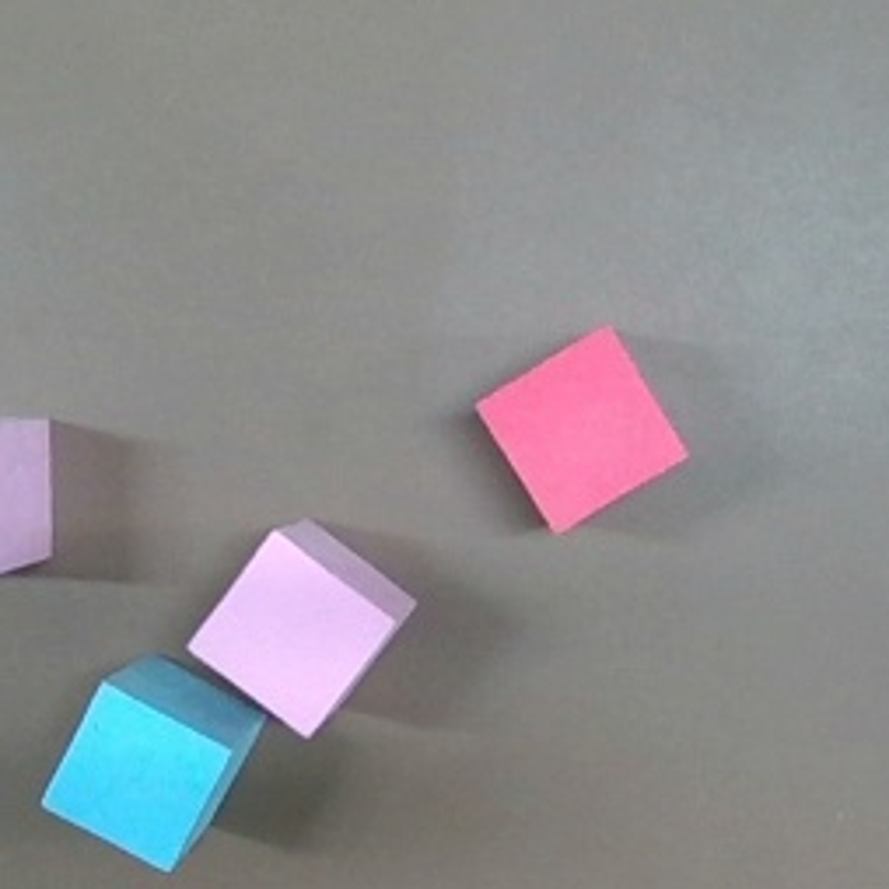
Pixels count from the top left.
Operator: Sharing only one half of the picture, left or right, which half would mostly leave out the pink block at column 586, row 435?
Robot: left
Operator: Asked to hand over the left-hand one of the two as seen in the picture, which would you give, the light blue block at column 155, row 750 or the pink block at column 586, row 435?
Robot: the light blue block
